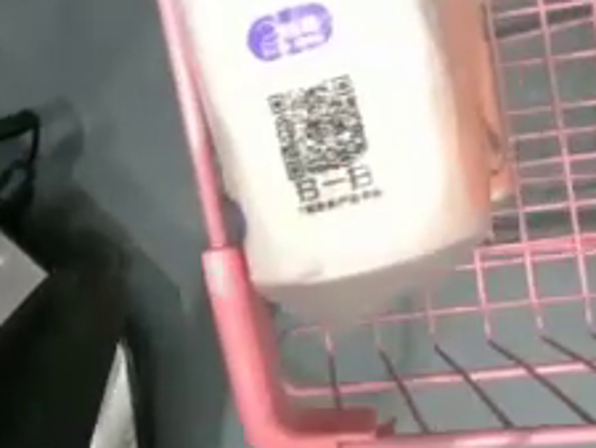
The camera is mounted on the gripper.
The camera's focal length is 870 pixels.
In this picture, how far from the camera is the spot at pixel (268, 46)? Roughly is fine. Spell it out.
Ten inches
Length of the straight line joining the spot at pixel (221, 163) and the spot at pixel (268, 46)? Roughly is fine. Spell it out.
Two inches
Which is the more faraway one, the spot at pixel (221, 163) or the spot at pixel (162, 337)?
The spot at pixel (162, 337)
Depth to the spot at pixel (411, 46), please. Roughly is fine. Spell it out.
Ten inches
